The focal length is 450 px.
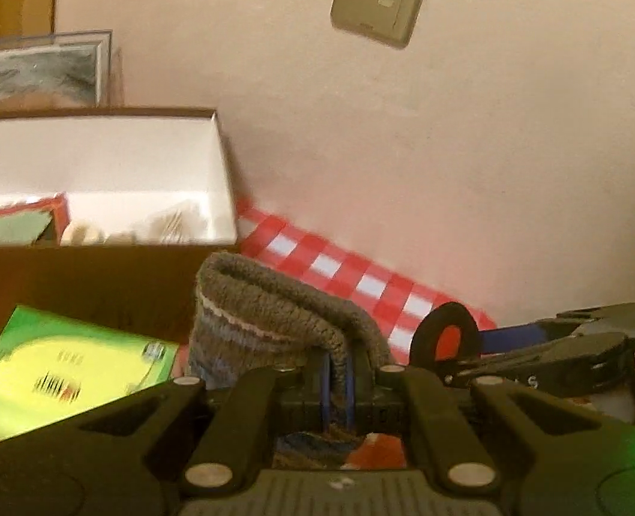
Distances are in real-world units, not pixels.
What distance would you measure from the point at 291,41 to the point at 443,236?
26.9cm

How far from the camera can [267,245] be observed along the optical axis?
0.510 meters

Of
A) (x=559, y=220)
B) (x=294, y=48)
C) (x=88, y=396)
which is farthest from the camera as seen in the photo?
(x=294, y=48)

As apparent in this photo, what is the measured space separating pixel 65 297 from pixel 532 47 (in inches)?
17.49

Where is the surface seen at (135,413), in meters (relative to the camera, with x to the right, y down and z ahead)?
(-0.035, 0.030, 0.078)

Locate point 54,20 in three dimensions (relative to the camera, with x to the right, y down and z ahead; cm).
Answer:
(-46.2, -40.1, 59.5)

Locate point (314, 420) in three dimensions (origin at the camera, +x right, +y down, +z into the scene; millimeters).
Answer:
(-1, 36, 94)

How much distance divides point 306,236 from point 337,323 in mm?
416

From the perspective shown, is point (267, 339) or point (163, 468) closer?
point (163, 468)

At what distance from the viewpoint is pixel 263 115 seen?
505 mm

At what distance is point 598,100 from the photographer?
329mm

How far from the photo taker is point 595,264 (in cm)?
40.3

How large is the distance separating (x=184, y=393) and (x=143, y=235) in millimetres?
428

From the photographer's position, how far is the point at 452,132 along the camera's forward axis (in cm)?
41.3

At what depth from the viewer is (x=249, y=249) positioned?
0.499 metres

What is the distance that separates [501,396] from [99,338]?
0.853 ft

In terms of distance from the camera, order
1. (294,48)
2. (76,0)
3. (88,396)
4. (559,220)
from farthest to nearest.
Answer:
(76,0) > (294,48) > (559,220) > (88,396)

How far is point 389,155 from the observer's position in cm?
45.7

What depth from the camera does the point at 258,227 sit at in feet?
1.752

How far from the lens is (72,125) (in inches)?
17.61

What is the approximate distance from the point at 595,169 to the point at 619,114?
0.060 metres

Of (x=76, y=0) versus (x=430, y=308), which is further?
(x=76, y=0)

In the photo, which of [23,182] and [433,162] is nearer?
[433,162]
